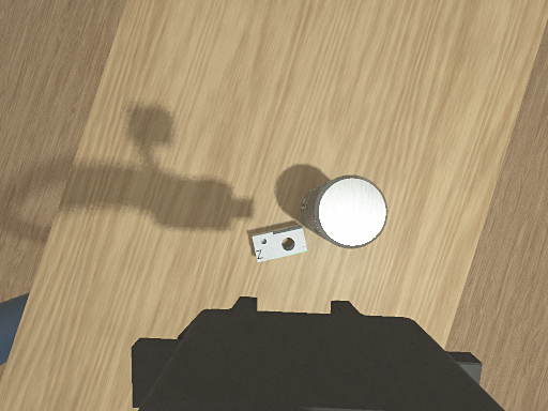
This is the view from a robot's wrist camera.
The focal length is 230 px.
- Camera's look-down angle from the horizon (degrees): 89
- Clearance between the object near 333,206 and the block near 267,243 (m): 0.006
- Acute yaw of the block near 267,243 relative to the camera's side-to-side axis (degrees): 12
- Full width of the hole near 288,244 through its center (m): 0.018
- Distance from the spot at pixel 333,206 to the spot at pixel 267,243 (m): 0.118
